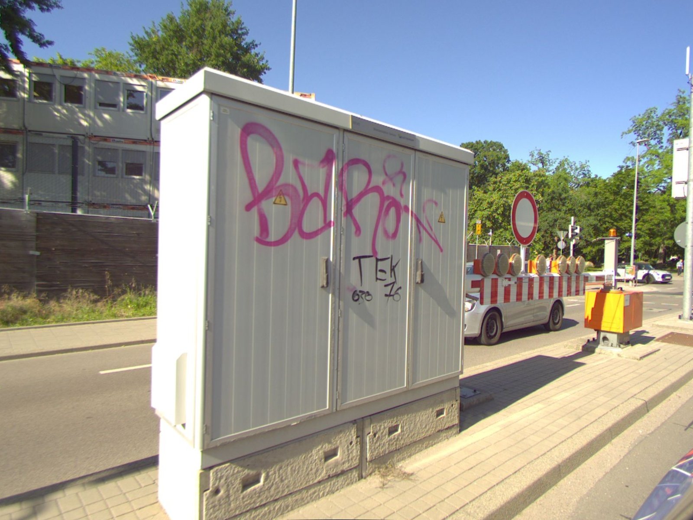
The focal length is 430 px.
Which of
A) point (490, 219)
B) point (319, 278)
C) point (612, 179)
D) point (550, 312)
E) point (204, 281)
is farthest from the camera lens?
point (612, 179)

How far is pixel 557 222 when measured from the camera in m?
47.3

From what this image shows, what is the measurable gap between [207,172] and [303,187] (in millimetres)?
548

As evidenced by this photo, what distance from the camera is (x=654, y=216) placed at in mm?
46010

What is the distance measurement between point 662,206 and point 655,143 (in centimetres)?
1568

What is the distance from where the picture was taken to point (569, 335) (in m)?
8.43

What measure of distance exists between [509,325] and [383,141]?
613cm

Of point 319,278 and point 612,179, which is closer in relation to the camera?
point 319,278

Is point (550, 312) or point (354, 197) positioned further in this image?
point (550, 312)

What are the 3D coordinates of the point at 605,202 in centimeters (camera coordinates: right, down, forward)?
(2806, -606, 4709)

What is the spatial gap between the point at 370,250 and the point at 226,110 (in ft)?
3.78

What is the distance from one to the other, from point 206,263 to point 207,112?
657 mm

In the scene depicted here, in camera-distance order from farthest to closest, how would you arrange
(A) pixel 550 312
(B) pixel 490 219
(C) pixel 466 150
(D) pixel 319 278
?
1. (B) pixel 490 219
2. (A) pixel 550 312
3. (C) pixel 466 150
4. (D) pixel 319 278

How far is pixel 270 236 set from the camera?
2209 mm

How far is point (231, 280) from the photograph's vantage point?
203cm

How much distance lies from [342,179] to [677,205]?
209 feet

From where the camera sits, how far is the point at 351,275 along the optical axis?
2.55m

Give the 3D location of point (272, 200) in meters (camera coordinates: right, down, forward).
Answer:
(-0.39, -0.30, 2.22)

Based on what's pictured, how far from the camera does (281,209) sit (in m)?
2.24

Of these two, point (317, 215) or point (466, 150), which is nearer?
point (317, 215)

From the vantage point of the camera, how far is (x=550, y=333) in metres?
8.68

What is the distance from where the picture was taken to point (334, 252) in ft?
8.11

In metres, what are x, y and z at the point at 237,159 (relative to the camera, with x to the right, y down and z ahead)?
(-0.52, -0.47, 2.05)
